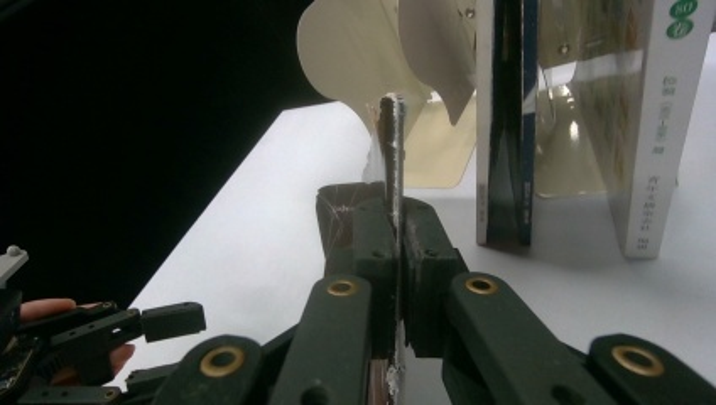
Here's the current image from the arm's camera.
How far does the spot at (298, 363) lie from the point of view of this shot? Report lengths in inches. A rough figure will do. 2 in
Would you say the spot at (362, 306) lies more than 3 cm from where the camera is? yes
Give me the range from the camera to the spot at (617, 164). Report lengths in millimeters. 215 mm
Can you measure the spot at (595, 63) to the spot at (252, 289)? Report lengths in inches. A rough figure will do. 14 in
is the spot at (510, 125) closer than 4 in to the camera no
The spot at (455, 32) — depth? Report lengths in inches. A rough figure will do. 13 in
